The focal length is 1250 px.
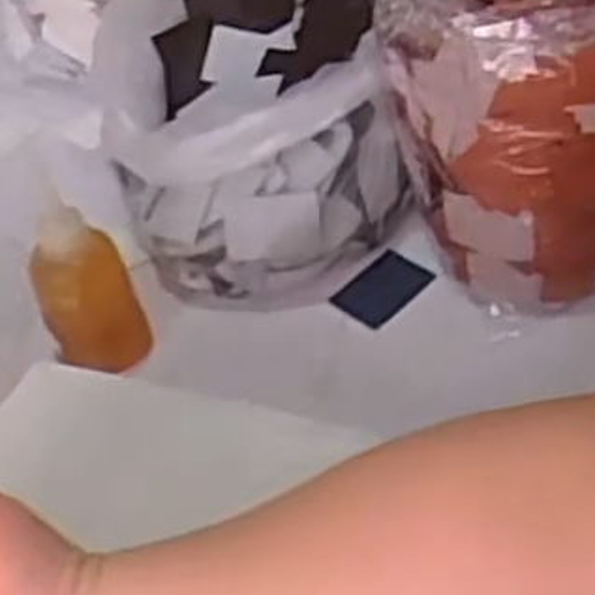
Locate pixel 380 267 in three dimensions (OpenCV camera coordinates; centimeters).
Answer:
(6.0, -2.2, 90.9)

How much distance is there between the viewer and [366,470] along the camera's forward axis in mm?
513

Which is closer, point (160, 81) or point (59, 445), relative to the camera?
point (59, 445)

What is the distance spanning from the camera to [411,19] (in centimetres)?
77.5

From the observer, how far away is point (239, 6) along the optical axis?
942 mm

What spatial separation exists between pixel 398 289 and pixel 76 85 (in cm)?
37.3

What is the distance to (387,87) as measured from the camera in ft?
2.785

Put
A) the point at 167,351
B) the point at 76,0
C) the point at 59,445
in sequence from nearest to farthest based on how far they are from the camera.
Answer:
the point at 59,445 → the point at 167,351 → the point at 76,0

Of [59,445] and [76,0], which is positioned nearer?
[59,445]

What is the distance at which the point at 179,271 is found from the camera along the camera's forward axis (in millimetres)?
900

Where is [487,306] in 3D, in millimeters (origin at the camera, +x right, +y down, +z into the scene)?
(133, 7, 871)

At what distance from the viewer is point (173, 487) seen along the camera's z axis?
71.6cm

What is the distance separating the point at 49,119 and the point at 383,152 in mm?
353

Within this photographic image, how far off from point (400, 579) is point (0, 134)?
71.8 centimetres

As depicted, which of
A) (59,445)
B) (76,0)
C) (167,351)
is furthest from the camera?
(76,0)

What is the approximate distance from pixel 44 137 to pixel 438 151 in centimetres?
37.0

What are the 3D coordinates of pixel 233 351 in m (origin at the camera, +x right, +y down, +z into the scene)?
(-0.043, 0.037, 0.886)

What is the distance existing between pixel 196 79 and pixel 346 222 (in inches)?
6.91

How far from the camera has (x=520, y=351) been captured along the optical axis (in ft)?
2.815

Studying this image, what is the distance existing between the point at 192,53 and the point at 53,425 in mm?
342

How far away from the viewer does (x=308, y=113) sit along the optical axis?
853 mm

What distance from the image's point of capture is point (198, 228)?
0.890 metres
